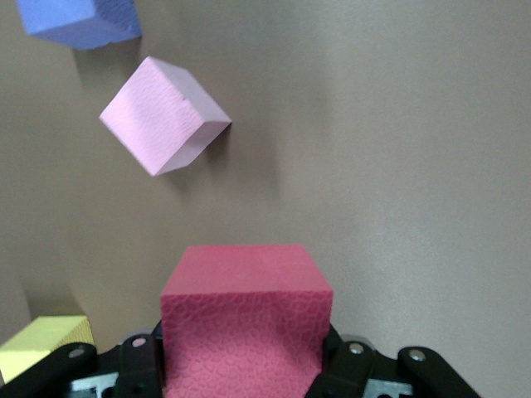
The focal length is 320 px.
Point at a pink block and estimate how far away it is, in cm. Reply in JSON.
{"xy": [246, 308], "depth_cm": 10.9}
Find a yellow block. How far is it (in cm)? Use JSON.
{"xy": [46, 333], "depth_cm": 34.5}
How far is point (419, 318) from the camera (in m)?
0.295
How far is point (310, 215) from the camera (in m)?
0.289
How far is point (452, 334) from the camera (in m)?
0.293
